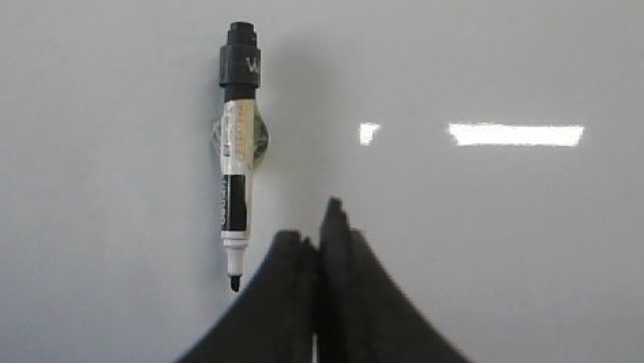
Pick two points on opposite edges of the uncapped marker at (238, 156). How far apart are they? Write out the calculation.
True size: about 1.7 cm
Opposite edges: (220, 156), (254, 156)
Size in the image = 254 - 220 = 34 px
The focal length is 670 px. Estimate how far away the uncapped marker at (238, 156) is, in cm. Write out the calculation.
Depth = focal length * true size / size in the image = 670 * 1.7 / 34 = 33.5 cm
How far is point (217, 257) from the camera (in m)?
0.36
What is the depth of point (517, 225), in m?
0.36
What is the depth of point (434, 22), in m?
0.38
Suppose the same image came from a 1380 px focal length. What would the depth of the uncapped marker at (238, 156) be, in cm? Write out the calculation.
Depth = focal length * true size / size in the image = 1380 * 1.7 / 34 = 69.0 cm
